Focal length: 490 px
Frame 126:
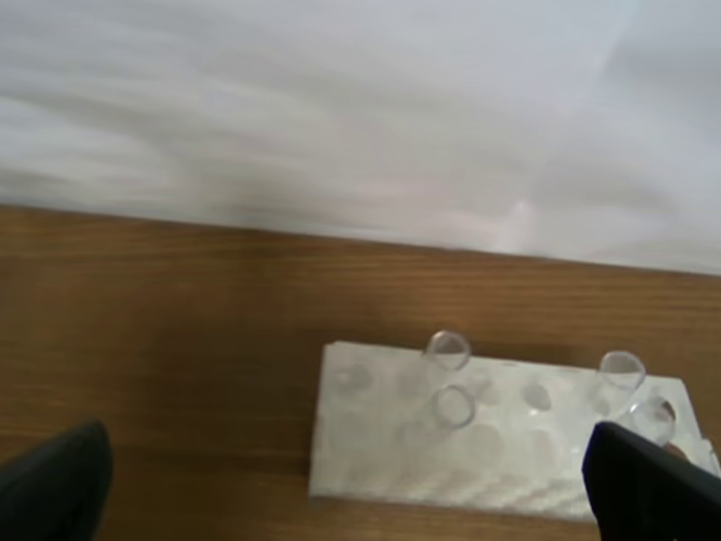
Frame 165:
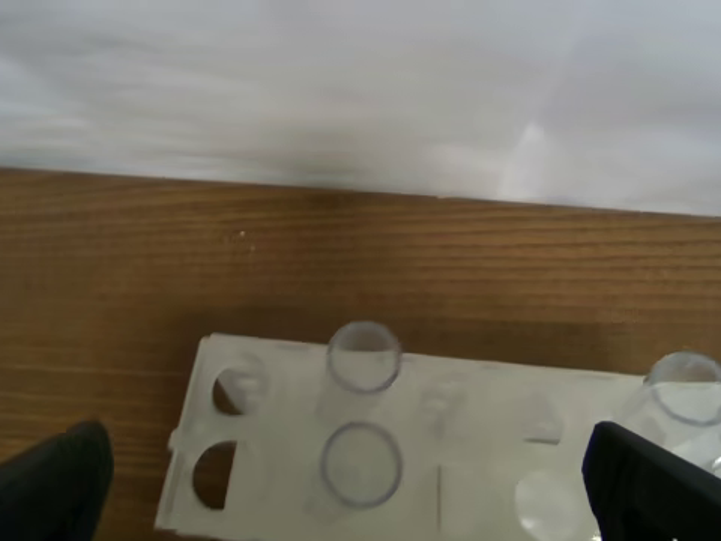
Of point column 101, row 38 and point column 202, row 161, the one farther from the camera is point column 202, row 161.
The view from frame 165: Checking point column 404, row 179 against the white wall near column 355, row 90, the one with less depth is the white wall near column 355, row 90.
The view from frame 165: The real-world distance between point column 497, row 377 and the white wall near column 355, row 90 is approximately 16.1 cm.
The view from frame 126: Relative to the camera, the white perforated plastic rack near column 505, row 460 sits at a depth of 21.6 cm.
